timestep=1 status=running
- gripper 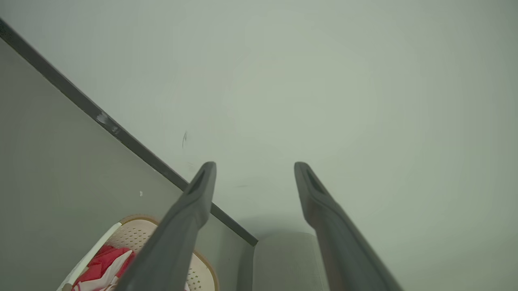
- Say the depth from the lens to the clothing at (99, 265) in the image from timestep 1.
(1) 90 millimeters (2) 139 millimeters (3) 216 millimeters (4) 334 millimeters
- 4
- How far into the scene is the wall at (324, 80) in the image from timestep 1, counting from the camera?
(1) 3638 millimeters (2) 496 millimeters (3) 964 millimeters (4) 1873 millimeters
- 2
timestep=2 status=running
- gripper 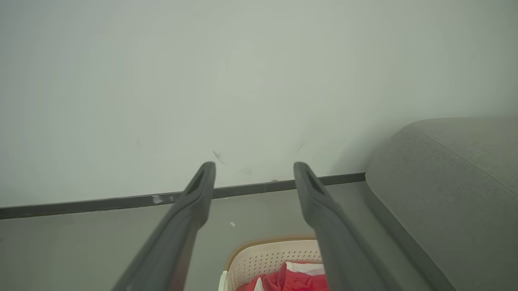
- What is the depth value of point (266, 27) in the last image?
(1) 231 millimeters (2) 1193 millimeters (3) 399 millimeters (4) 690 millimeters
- 3
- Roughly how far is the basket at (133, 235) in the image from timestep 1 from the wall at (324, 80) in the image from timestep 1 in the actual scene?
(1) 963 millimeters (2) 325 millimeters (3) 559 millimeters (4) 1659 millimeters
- 3
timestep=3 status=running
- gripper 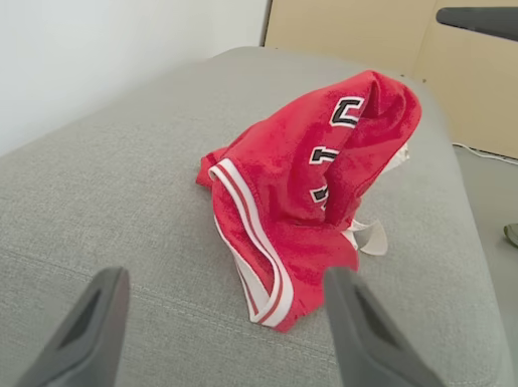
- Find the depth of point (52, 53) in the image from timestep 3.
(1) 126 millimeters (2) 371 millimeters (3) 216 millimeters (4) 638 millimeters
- 4
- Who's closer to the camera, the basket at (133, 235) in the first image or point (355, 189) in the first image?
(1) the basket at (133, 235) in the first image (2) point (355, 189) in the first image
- 1
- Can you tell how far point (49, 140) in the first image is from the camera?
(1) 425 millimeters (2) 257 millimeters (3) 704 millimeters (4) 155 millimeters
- 1
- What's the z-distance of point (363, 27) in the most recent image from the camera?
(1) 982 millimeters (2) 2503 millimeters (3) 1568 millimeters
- 3
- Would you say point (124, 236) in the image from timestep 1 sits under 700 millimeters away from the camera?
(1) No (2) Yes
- 2
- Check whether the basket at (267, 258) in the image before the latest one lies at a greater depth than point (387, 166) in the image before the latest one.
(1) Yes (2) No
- 2
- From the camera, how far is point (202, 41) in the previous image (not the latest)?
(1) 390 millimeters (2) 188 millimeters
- 1
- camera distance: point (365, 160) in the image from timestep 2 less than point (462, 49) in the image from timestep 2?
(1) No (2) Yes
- 1
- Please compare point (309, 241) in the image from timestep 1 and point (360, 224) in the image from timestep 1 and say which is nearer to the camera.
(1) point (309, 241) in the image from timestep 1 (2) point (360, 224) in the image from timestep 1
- 1
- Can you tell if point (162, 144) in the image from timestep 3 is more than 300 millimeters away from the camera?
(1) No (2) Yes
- 2
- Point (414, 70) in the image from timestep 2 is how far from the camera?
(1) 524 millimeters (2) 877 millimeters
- 1
